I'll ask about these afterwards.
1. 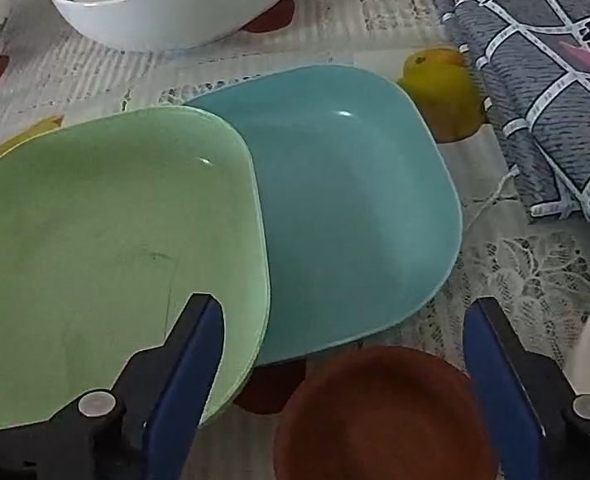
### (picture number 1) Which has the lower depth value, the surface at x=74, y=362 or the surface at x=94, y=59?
Looking at the surface at x=74, y=362 and the surface at x=94, y=59, what sits nearer the lens is the surface at x=74, y=362.

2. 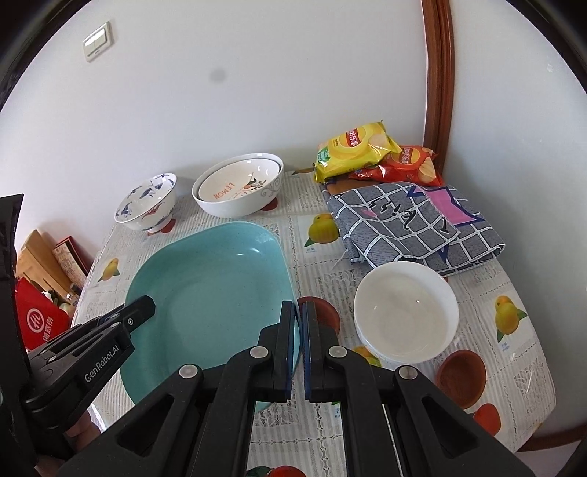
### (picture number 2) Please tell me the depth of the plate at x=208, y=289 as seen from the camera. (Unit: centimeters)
The plate at x=208, y=289 lies at roughly 16.3 cm from the camera.

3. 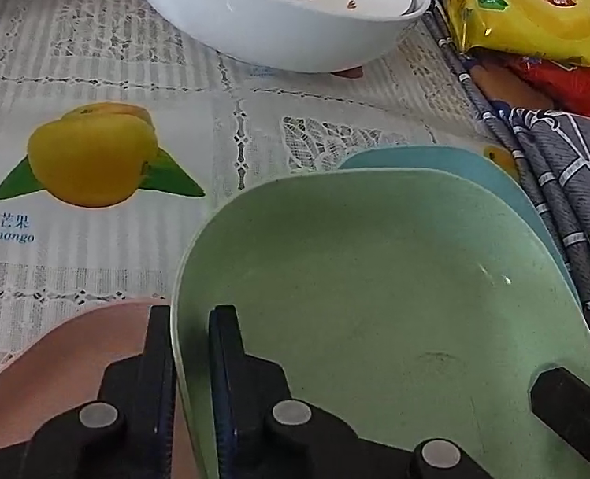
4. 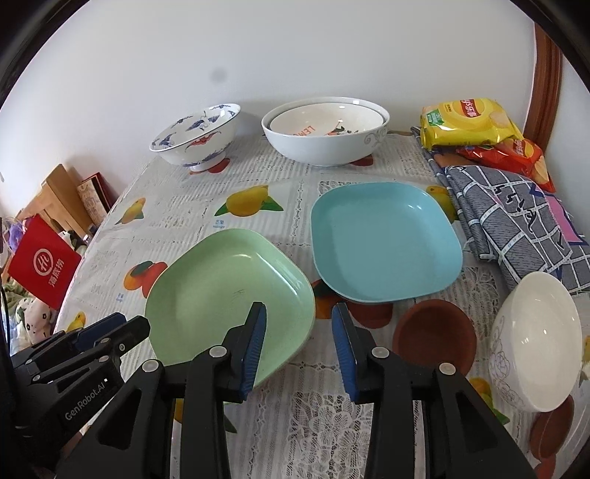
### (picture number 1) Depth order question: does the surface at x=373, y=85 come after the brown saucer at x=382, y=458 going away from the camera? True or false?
true

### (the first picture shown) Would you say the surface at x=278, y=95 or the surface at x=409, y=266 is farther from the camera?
When the surface at x=278, y=95 and the surface at x=409, y=266 are compared by camera distance, the farther is the surface at x=278, y=95.

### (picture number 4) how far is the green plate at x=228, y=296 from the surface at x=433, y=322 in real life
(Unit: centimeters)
Between the surface at x=433, y=322 and the green plate at x=228, y=296, the distance is 18.0 cm.

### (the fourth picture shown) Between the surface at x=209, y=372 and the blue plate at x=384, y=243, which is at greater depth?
Of the surface at x=209, y=372 and the blue plate at x=384, y=243, the more remote from the camera is the blue plate at x=384, y=243.

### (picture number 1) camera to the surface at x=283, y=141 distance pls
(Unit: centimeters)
Relative to the camera, the surface at x=283, y=141 sits at a depth of 25.0 cm.

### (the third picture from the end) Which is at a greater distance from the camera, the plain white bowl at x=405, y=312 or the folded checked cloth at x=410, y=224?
Seen from the camera, of the plain white bowl at x=405, y=312 and the folded checked cloth at x=410, y=224 the further one is the folded checked cloth.

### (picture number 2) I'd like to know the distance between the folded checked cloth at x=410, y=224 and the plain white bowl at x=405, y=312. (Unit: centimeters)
Going straight from the folded checked cloth at x=410, y=224 to the plain white bowl at x=405, y=312 covers 14.7 cm.

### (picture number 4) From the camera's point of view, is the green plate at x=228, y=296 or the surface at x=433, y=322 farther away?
Comparing how far the surface at x=433, y=322 and the green plate at x=228, y=296 are from the camera, the farther is the green plate at x=228, y=296.

